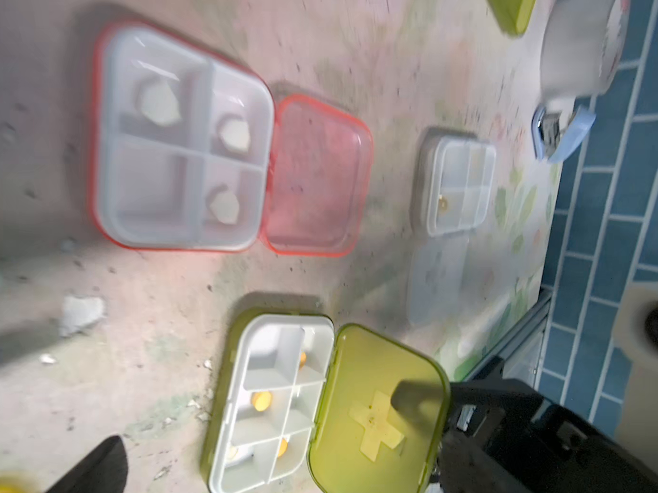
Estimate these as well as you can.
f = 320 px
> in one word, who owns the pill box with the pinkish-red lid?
unknown
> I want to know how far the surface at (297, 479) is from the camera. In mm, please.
Depth: 219 millimetres.
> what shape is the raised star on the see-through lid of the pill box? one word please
cross
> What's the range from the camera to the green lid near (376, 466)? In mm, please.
The depth is 175 millimetres.
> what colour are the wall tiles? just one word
blue
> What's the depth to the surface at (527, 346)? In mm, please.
Around 566 millimetres.
